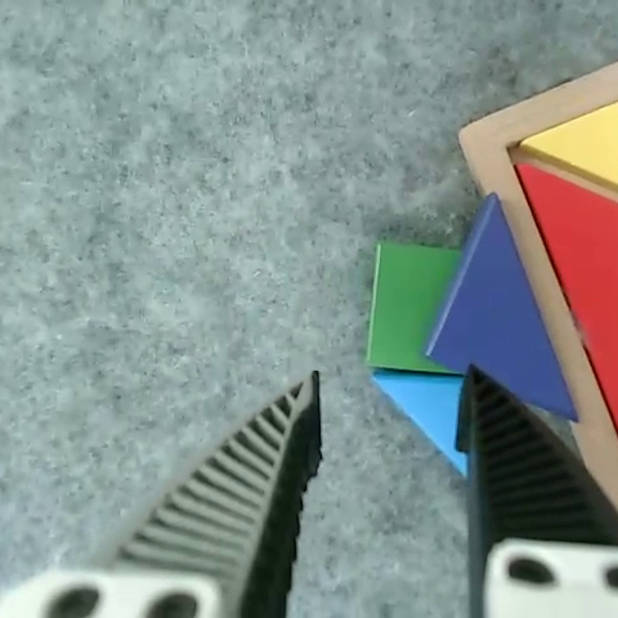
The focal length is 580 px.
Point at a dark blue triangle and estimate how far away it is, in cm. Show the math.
Position in the image: (491, 328)
Edges: (428, 345), (537, 306)
Apparent size = √((537 − 428)² + (345 − 306)²) = 116 px
True size ≈ 3.1 cm
Depth = focal length × true size / apparent size = 580 × 3.1 / 116 = 15.5 cm
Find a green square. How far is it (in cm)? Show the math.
Position in the image: (413, 273)
Edges: (408, 370), (419, 246)
Apparent size = √((419 − 408)² + (370 − 246)²) = 124 px
True size ≈ 3.5 cm
Depth = focal length × true size / apparent size = 580 × 3.5 / 124 = 16.4 cm
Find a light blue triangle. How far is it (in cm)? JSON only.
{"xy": [428, 398], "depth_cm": 16.2}
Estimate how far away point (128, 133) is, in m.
0.186
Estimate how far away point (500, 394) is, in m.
0.120
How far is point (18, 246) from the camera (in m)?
0.187
